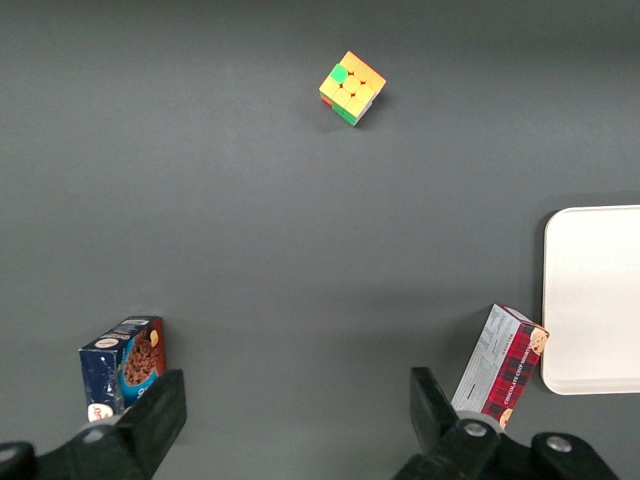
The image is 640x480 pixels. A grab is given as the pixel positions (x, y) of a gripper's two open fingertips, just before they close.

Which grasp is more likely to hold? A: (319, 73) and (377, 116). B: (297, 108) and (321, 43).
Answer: A

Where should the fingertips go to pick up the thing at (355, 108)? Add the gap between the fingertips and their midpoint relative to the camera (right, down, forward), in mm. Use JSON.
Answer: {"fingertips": [[326, 70], [375, 111]], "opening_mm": 79, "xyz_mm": [35, -192, 482]}

